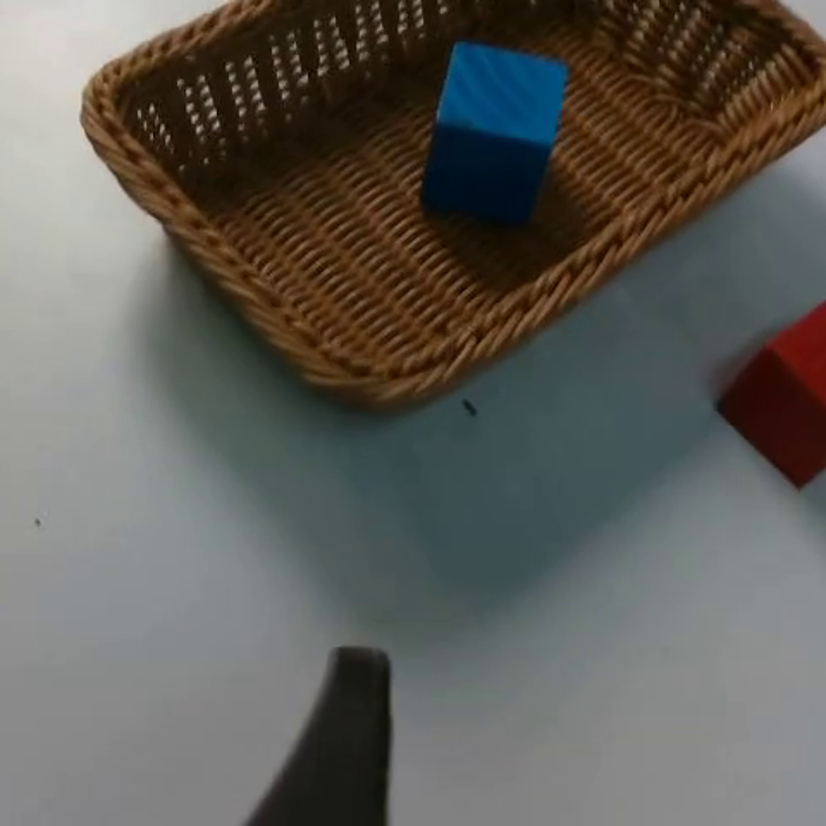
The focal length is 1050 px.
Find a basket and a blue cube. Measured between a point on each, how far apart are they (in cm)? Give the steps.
Basket: at (291, 329), depth ≈ 37.3 cm
Blue cube: at (494, 107), depth ≈ 43.7 cm
Offset in the image plane ≈ 12.8 cm
Depth offset = 43.7 - 37.3 = 6.4 cm
Straight-line distance = √(offset in the image plane² + depth offset²) = √(12.8² + 6.4²) = 14.3 cm
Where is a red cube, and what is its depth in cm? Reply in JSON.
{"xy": [814, 412], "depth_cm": 40.6}
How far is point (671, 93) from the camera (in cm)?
52.4
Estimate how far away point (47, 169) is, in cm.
48.7
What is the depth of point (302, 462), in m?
0.426
